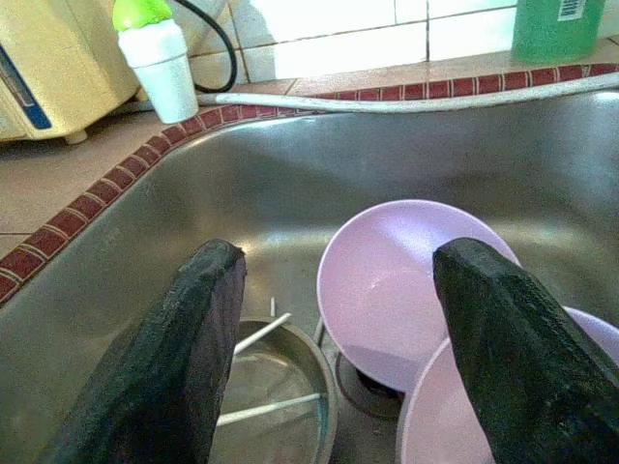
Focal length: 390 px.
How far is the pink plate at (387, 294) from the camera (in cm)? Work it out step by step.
Physical size ≈ 13.6 cm
Edges: (341, 350), (458, 210)
Size in pixels = sqrt((458 - 341)^2 + (350 - 210)^2) = 182 px
Depth = focal length * physical size / size in pixels = 390 * 13.6 / 182 = 29.1 cm
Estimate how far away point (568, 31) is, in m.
0.304
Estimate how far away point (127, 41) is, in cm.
32.2
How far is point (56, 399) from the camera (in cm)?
22.4
